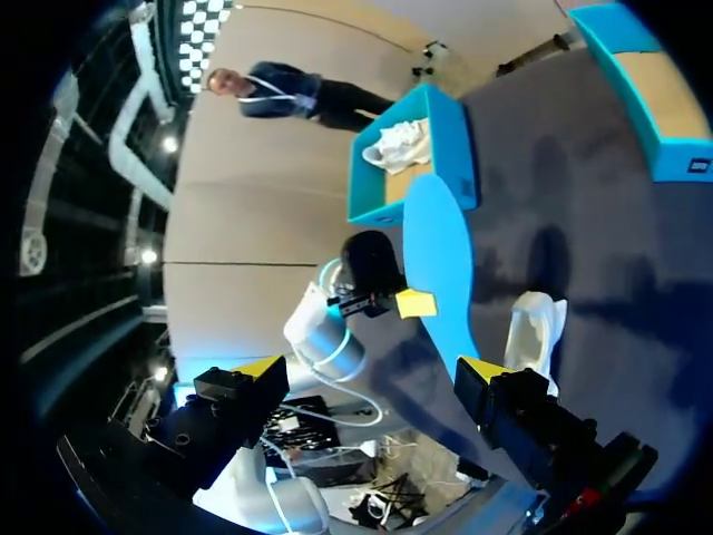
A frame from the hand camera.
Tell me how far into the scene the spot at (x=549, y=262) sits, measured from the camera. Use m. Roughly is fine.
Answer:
approximately 0.3 m
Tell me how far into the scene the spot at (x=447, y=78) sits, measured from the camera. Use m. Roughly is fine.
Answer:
approximately 1.4 m
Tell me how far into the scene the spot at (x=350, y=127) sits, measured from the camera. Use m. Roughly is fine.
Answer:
approximately 1.4 m
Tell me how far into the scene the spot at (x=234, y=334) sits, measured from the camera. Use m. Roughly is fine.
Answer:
approximately 1.6 m
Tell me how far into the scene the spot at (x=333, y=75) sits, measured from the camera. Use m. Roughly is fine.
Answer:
approximately 1.4 m
